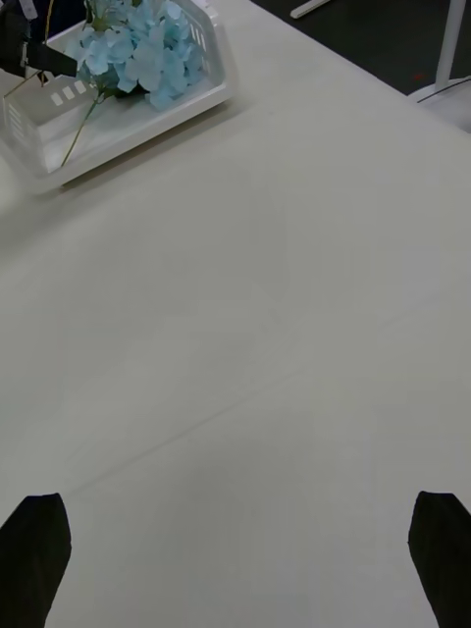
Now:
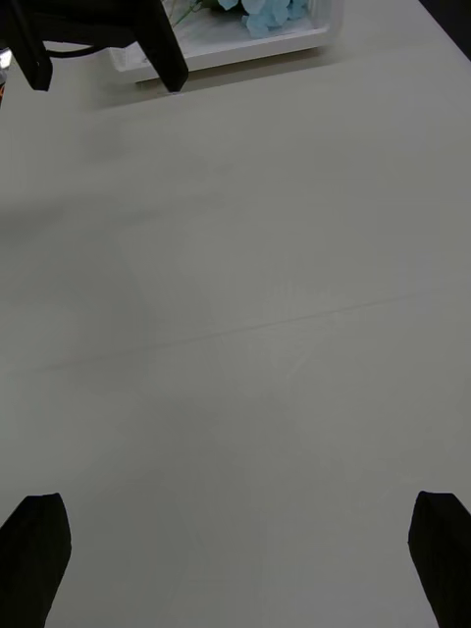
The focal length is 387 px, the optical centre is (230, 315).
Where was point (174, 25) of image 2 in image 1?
[83, 122]
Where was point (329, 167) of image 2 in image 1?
[264, 214]
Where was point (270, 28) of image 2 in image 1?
[173, 98]
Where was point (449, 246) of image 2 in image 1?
[407, 260]
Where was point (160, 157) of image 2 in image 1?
[98, 252]
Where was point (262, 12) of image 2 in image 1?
[161, 86]
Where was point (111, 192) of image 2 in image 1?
[58, 302]
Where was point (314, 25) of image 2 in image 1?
[213, 83]
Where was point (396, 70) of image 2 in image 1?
[302, 101]
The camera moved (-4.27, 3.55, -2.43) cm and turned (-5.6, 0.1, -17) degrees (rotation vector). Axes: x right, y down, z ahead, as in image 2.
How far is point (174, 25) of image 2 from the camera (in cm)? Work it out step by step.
Same point in image 1: (83, 122)
Lens distortion: too large to triangulate
Depth ≈ 68.0 cm
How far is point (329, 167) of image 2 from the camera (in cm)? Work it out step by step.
Same point in image 1: (264, 214)
Lens distortion: small
Corrected for the turn = (264, 214) rotated by (5.6, -0.1, 17) degrees = (299, 188)
Shift in x = 299 - 329 = -30 px
Pixels from centre = 299 - 230 = 69 px
Depth = (focal length · move right - pixels from centre · move ahead) / shift = (387 · (-4.27) - 69 · (-2.43)) / (-30) = (-1652.49 - (-167.67)) / (-30) = -1484.82 / (-30) = 49.5 cm
